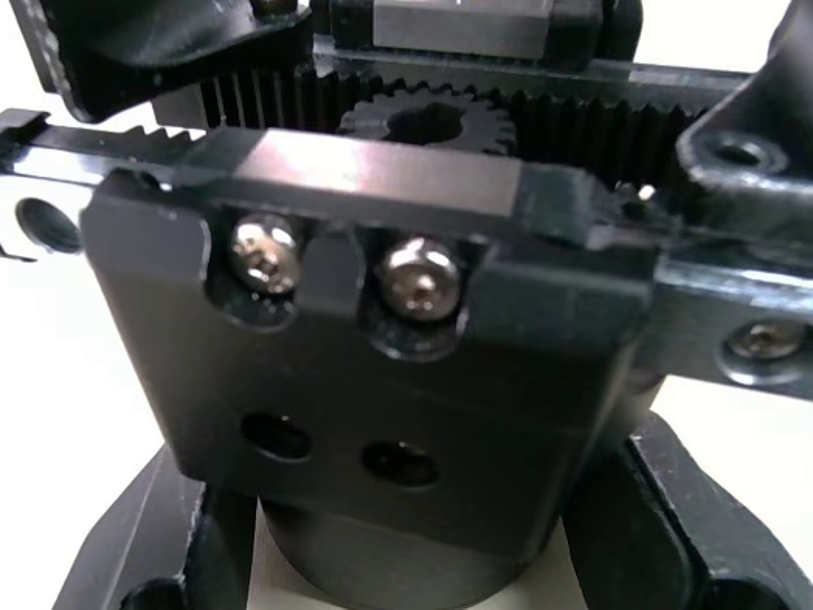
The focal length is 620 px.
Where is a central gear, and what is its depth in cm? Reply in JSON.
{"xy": [453, 121], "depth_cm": 5.9}
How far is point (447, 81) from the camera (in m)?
0.06
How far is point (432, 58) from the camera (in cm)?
6.7
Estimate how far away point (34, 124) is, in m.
0.06
